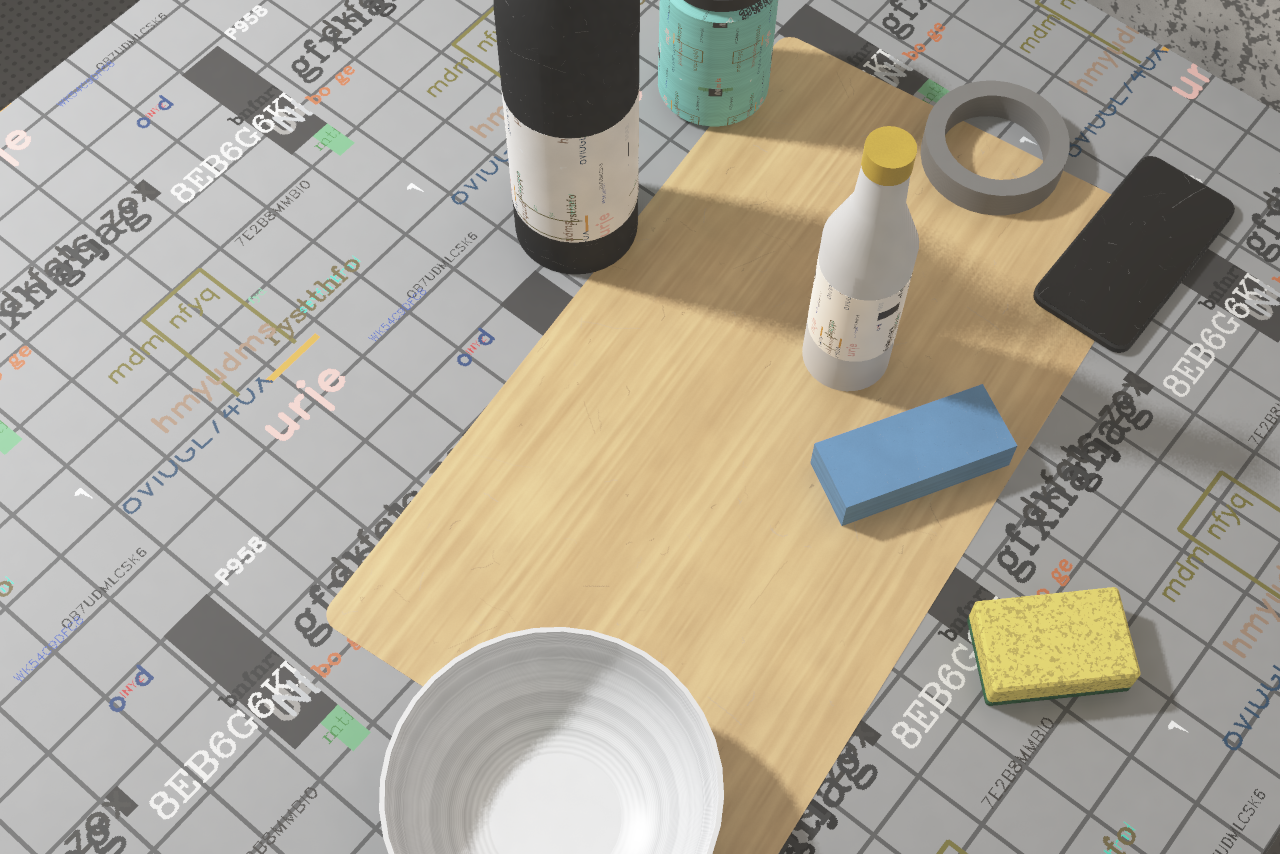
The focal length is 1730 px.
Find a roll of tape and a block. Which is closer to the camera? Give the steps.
Roll of tape: pixel (1005, 107), depth ≈ 127.8 cm
Block: pixel (912, 454), depth ≈ 112.4 cm
Comparison: 112.4 < 127.8
Answer: block
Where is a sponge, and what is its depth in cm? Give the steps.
Pixel: (1052, 646)
Edge pixels: (975, 654), (1130, 637)
Apparent span = sqrt((1130 - 975)^2 + (654 - 637)^2) = 156 px
True span ≈ 9.6 cm
Depth = focal length * true span / apparent span = 1730 * 9.6 / 156 = 106.5 cm
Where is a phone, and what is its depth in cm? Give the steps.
Pixel: (1133, 254)
Edge pixels: (1091, 219), (1177, 286)
Apparent span = sqrt((1177 - 1091)^2 + (286 - 219)^2) = 109 px
True span ≈ 7.7 cm
Depth = focal length * true span / apparent span = 1730 * 7.7 / 109 = 122.2 cm
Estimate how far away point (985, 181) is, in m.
1.23
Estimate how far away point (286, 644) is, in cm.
108.9
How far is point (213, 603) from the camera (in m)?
1.10
